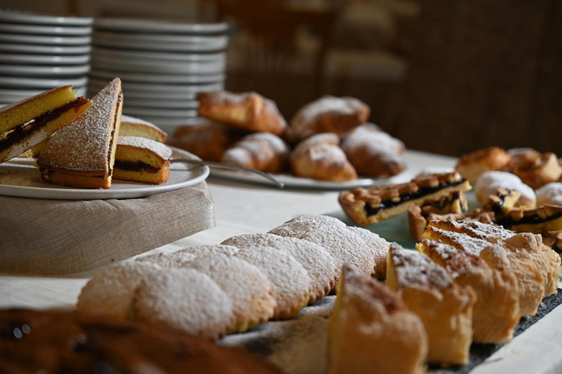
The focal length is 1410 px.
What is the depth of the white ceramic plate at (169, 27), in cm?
161.1
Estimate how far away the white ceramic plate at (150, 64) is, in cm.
161.7
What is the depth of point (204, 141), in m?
1.599
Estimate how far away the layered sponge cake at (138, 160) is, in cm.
135.9
